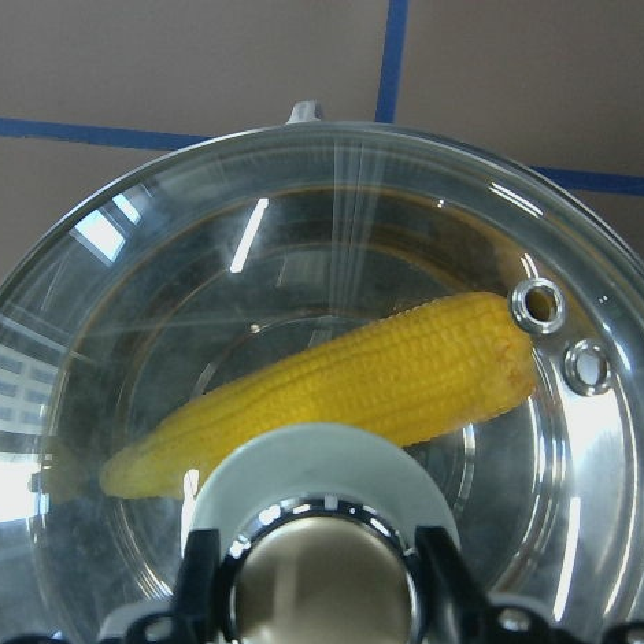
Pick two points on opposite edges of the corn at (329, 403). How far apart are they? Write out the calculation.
Physical span ≈ 17.3 cm
Endpoints: (101, 480), (528, 337)
Span in pixels = √((528 − 101)² + (480 − 337)²) = 450 px
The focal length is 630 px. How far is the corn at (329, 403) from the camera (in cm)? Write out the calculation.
Depth = focal length × physical span / span in pixels = 630 × 17.3 / 450 = 24.2 cm
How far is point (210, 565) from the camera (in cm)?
13.6
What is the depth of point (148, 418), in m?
0.26
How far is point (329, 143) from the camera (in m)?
0.20
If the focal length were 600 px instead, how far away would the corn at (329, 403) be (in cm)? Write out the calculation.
Depth = focal length × physical span / span in pixels = 600 × 17.3 / 450 = 23.1 cm
